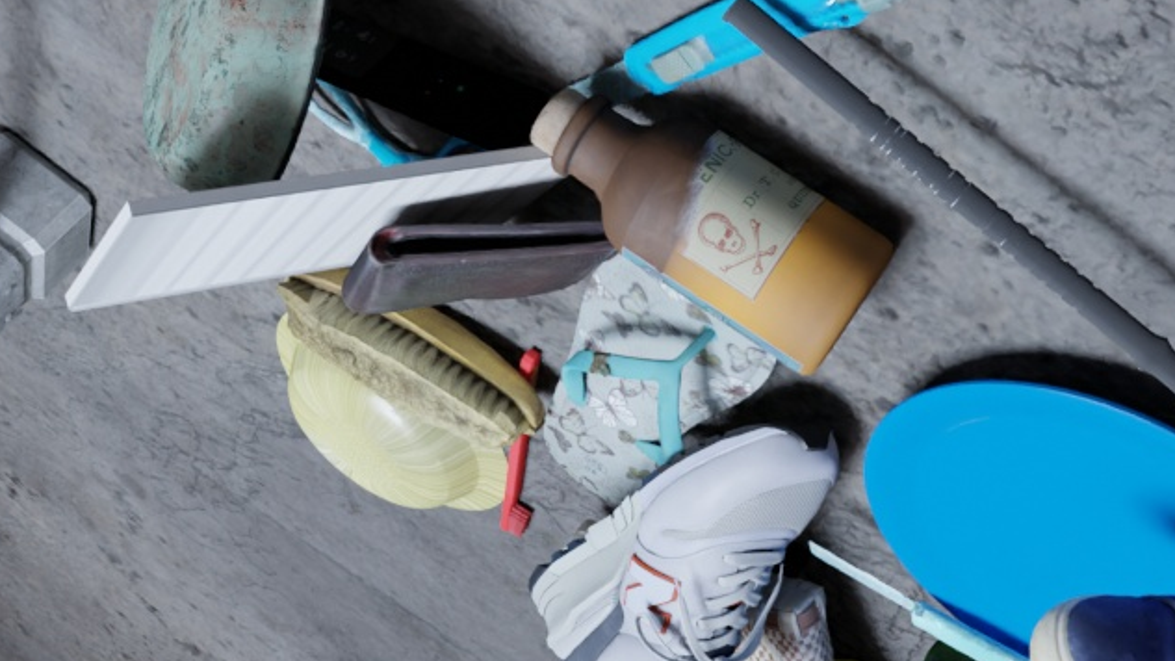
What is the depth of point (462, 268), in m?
0.79
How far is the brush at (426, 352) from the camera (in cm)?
98.4
